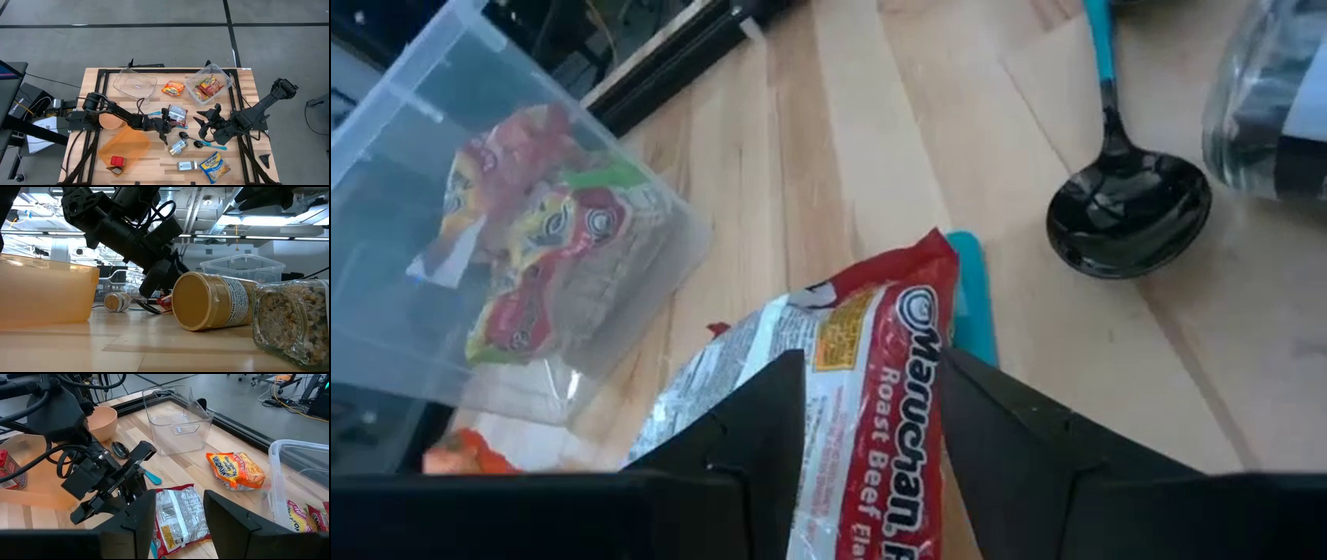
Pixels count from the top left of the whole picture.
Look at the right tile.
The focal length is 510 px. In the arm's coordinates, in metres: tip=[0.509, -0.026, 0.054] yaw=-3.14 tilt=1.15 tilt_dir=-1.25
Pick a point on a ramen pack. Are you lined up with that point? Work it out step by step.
Ramen pack: pixel (852, 412)
Spot straight below the gripper: (983, 454)
Error right in the picture ≈ -0.019 m
Error up in the picture ≈ 0.003 m
Picture right, in the arm's axes = (cos(yaw), sin(yaw)) = (cos(-3.14), sin(-3.14)) = (-1.000, -0.002)
Picture up, in the arm's axes = (-sin(yaw), cos(yaw)) = (0.002, -1.000)
Move = error right · picture right + error up · picture up = -0.019 · (-1.000, -0.002) + 0.003 · (0.002, -1.000) = (0.019, -0.003) m
New position = tip + move = (0.509, -0.026) + (0.019, -0.003) = (0.528, -0.029) m
Distance to move = √(0.019² + (-0.003)²) = 0.019 m
Lined up (within 0.02 m)? 0.019 < 0.02, so yes
